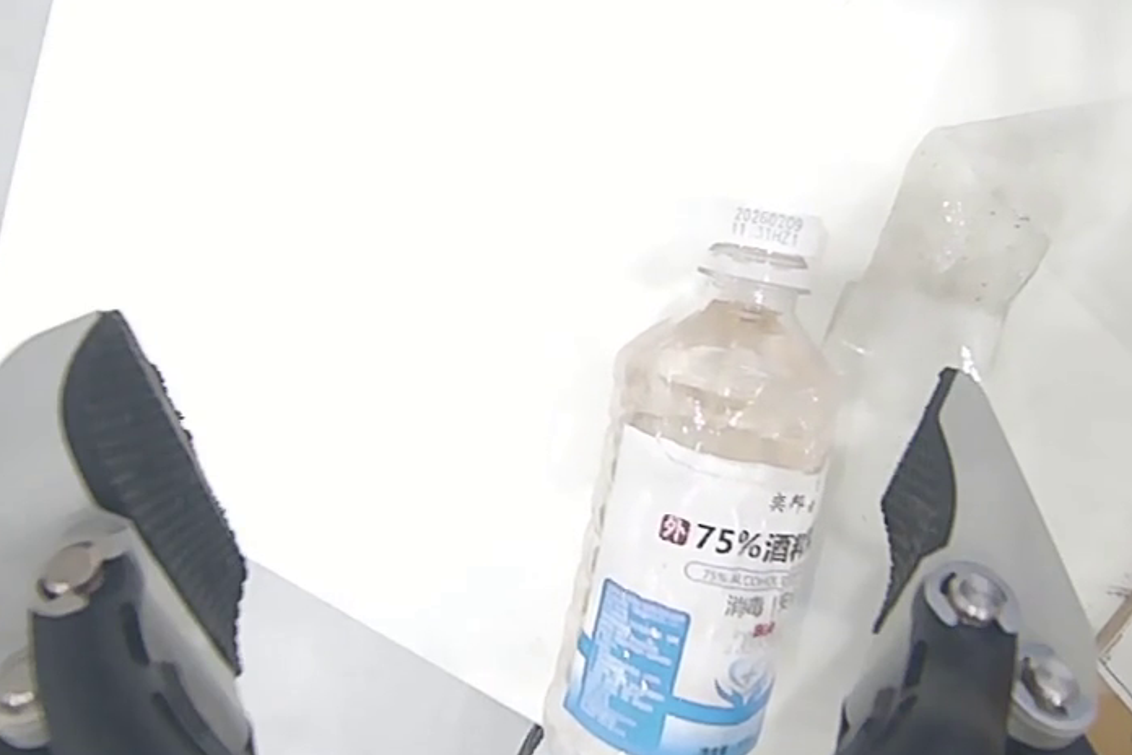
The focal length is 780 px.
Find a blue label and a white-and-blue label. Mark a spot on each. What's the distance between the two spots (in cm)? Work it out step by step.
Blue label: at (625, 674), depth ≈ 21.3 cm
White-and-blue label: at (705, 544), depth ≈ 20.2 cm
Gap across the image ≈ 4.4 cm
Depth gap = 21.3 − 20.2 = 1.1 cm
Straight-line distance = √(gap across the image² + depth gap²) = √(4.4² + 1.1²) = 4.5 cm
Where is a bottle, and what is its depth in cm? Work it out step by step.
Position in the image: (726, 405)
Edge pixels: (596, 495), (813, 540)
Span in the image = √((813 − 596)² + (540 − 495)²) = 222 px
Physical span ≈ 5.9 cm
Distance = focal length × physical span / span in the image = 780 × 5.9 / 222 = 20.7 cm
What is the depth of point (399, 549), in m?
0.297
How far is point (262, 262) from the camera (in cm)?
28.9
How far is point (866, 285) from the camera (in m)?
0.239
